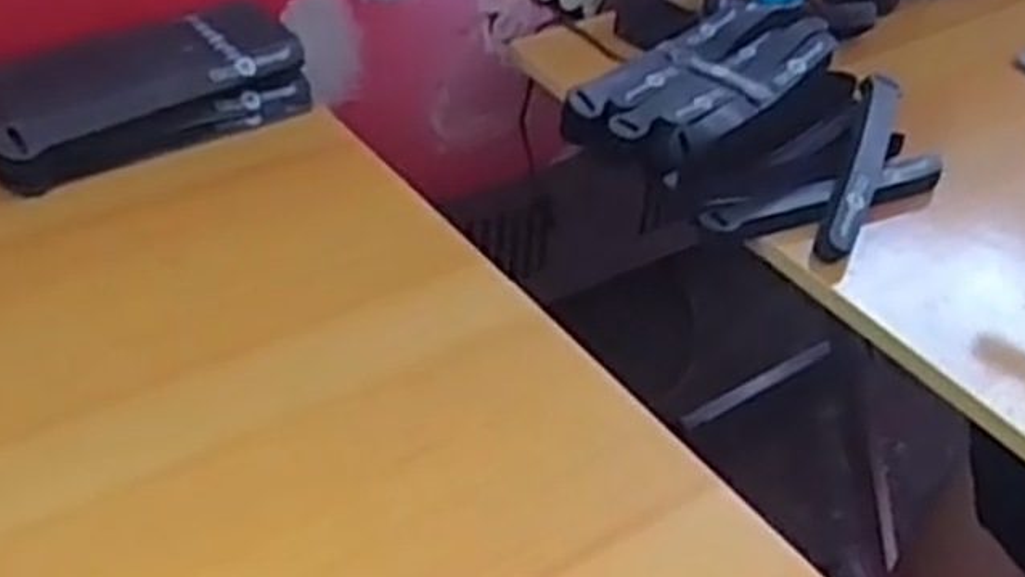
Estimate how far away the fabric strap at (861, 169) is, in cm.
80.0
